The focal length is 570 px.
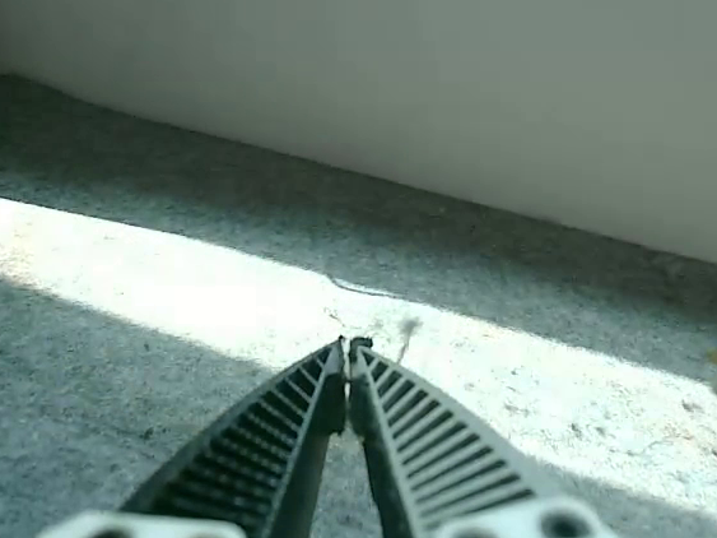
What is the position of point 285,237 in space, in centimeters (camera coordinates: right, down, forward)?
(-4.9, -2.1, 38.5)

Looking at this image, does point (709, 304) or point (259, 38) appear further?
point (259, 38)

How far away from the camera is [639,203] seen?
0.433m

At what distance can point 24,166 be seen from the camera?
413 millimetres

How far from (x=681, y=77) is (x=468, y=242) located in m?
0.180

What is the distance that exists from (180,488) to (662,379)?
1.020ft

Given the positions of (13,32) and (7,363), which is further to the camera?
(13,32)

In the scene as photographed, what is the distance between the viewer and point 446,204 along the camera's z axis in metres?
0.455

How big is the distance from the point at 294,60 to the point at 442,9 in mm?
120

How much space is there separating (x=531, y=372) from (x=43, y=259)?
0.922 feet

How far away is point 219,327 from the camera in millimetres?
307

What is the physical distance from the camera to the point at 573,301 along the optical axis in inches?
14.63

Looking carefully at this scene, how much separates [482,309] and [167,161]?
0.871 feet

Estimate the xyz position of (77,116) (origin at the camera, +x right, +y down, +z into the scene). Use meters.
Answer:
(-0.234, -0.127, 0.488)

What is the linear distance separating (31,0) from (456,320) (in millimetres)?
439

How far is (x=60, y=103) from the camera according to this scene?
503 mm

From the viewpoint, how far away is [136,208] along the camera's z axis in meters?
0.389

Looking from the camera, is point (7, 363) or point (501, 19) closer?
point (7, 363)

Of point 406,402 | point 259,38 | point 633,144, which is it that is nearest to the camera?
point 406,402

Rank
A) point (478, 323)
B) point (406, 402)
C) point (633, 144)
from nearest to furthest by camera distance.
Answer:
point (406, 402)
point (478, 323)
point (633, 144)

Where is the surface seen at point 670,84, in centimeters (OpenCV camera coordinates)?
(21.2, -12.5, 38.4)

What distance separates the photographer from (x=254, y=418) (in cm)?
10.2

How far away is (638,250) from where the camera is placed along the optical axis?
1.437ft
